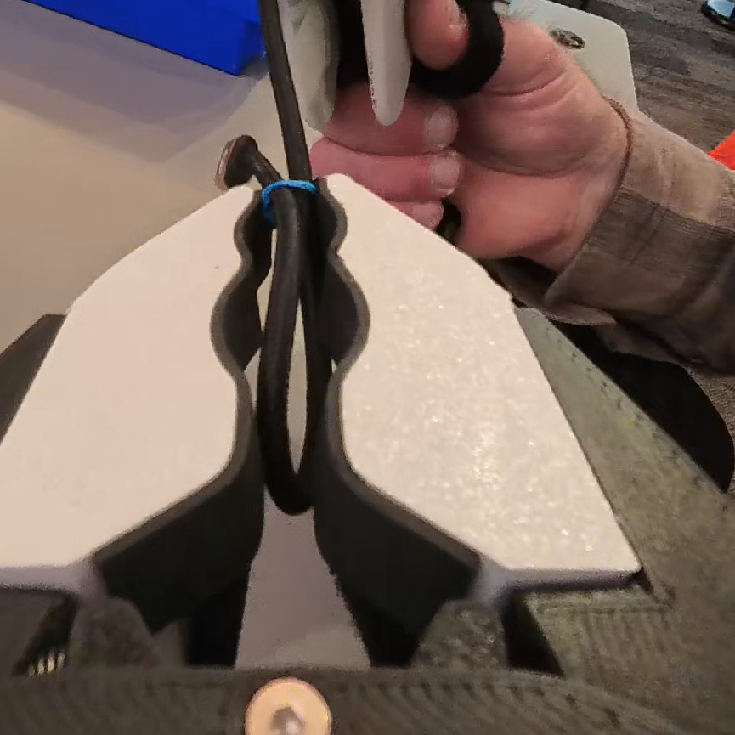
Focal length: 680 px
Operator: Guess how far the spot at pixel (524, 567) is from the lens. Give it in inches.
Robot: 2.7 inches
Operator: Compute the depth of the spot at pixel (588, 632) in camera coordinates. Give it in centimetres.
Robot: 6.6 centimetres
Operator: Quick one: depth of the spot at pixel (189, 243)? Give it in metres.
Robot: 0.103 metres
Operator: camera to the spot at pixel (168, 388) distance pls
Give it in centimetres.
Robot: 8.1 centimetres
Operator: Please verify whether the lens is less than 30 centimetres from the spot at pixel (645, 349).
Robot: no
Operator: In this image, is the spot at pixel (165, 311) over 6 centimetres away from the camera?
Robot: yes
